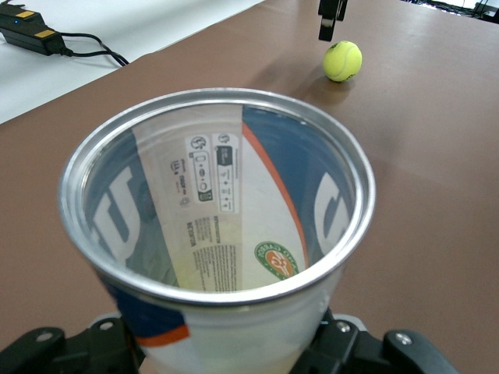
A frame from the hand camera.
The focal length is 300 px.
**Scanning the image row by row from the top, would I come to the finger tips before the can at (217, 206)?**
no

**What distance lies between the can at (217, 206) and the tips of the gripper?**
around 2.2 inches

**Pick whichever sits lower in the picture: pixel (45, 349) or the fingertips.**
pixel (45, 349)

